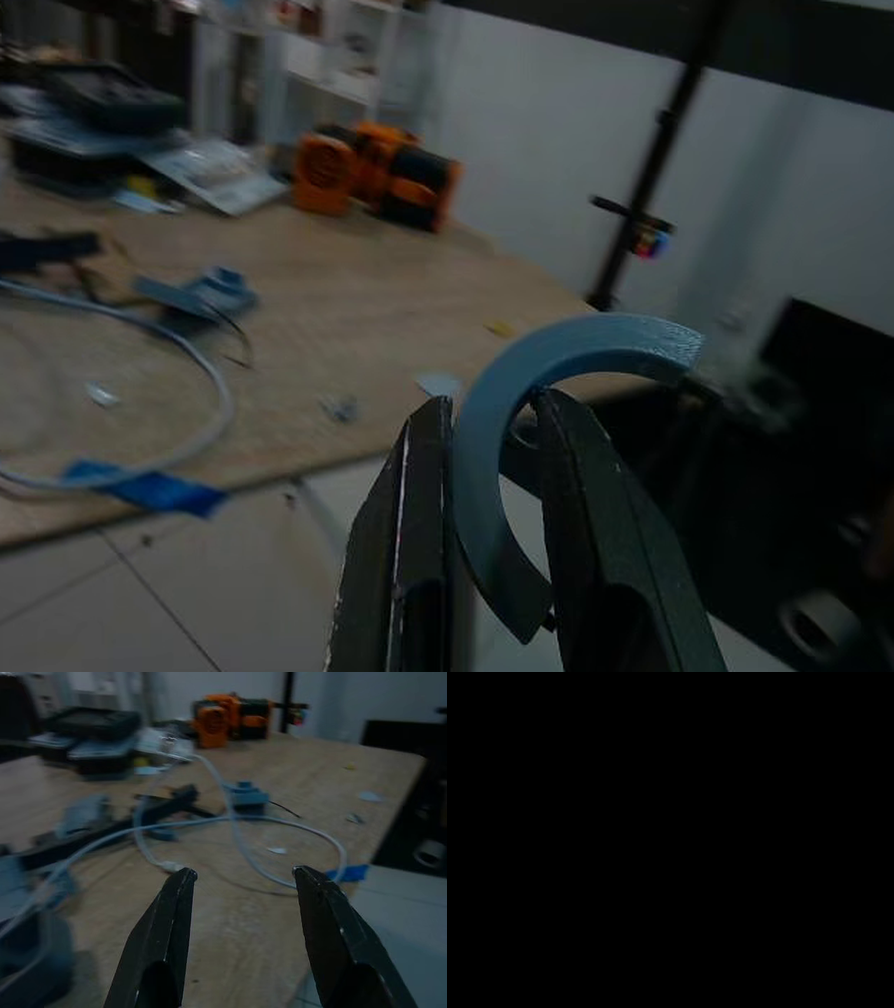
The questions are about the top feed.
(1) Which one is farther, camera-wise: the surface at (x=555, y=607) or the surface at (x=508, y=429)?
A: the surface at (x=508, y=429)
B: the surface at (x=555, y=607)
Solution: A
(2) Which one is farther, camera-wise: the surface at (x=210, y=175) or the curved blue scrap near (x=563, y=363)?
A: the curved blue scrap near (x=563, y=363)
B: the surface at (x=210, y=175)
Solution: B
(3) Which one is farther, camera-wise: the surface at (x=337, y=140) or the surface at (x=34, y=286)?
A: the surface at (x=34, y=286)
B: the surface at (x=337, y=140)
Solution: B
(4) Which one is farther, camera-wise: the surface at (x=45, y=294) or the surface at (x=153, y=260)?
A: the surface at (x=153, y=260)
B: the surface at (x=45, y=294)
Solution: A
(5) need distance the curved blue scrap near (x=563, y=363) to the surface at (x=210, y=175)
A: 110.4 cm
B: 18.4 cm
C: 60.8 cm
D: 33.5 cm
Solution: C
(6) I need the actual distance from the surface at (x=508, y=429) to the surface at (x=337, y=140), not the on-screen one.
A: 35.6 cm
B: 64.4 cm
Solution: B
